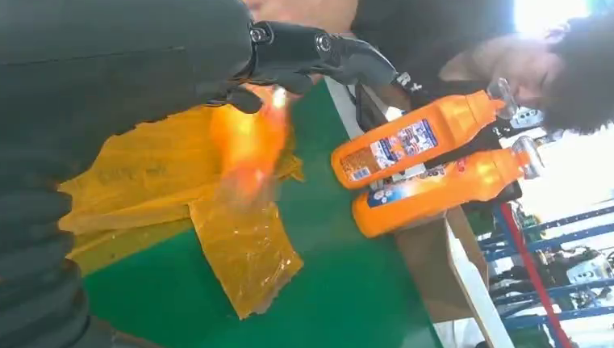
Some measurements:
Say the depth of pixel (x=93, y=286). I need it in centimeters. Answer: 25.1 centimeters
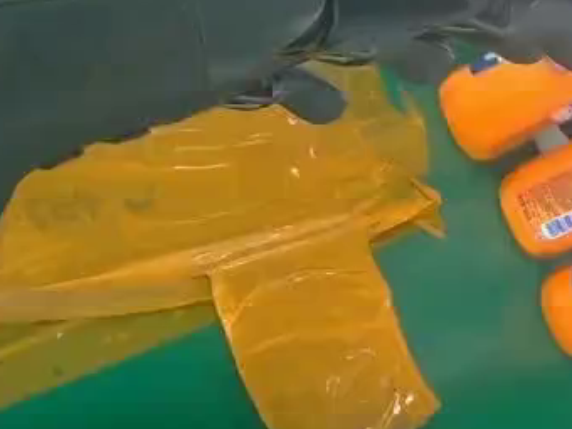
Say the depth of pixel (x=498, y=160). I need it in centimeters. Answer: 66.4 centimeters
